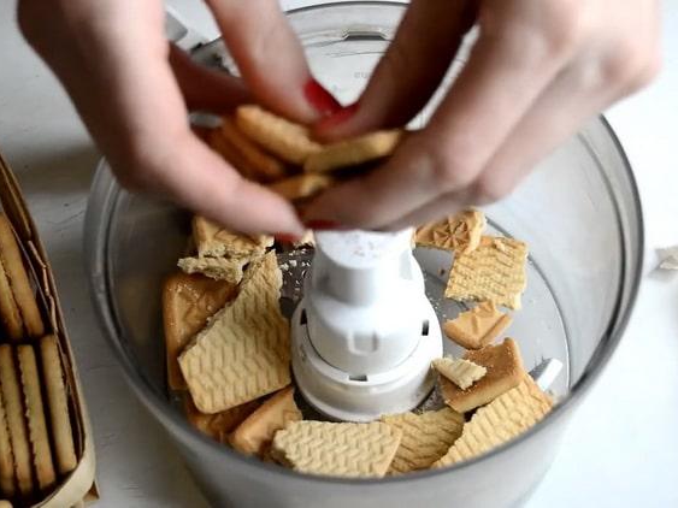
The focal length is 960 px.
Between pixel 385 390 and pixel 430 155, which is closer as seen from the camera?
pixel 430 155

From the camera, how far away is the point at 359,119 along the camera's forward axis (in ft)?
1.14

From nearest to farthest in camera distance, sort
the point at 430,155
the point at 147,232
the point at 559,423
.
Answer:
the point at 430,155
the point at 559,423
the point at 147,232

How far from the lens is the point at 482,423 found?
1.60 feet

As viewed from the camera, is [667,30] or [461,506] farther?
[667,30]

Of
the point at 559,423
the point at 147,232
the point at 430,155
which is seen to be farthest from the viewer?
the point at 147,232

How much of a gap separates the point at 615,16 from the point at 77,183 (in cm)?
40

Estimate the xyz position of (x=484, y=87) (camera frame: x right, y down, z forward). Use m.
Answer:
(0.04, -0.05, 0.29)

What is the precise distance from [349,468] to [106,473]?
0.14 m

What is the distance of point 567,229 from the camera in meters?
0.60

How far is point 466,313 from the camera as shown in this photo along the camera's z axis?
546mm

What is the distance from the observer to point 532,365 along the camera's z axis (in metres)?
0.56

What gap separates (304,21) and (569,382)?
0.88ft

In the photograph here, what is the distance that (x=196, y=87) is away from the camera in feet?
1.33

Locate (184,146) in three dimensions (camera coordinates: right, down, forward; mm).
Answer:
(-48, -34, 299)

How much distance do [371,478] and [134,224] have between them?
9.3 inches

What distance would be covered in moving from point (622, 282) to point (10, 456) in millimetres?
317

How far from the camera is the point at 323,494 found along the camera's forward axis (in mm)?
436

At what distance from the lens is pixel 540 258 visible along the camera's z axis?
0.62 m

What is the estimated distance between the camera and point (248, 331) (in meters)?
0.52

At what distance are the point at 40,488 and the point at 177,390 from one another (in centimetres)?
10

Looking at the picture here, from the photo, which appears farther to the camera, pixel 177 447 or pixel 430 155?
pixel 177 447

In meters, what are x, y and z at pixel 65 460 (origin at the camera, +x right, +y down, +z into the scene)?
(-0.13, 0.10, 0.45)
